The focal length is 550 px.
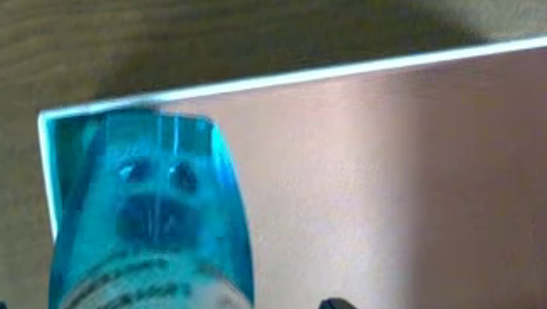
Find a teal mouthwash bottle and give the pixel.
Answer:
(143, 220)

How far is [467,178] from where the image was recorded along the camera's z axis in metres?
0.258

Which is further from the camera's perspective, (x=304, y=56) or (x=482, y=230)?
(x=482, y=230)

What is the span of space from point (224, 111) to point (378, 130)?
6.8 cm

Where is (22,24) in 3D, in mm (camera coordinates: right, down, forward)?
(-103, -54, 210)

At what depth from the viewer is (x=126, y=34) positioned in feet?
0.723

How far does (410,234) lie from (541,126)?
0.069 meters

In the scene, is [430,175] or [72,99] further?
[430,175]

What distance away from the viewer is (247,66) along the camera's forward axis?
0.233m

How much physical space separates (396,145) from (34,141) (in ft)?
0.509

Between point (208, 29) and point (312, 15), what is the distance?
0.045 meters

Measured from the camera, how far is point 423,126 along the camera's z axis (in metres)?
0.252

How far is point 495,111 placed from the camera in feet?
0.848

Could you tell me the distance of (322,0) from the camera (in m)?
0.240

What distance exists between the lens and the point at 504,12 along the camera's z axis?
259mm

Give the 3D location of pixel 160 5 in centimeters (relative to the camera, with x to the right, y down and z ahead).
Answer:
(-4.8, -6.2, 22.3)

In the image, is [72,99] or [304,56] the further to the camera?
[304,56]

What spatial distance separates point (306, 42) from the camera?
0.783ft
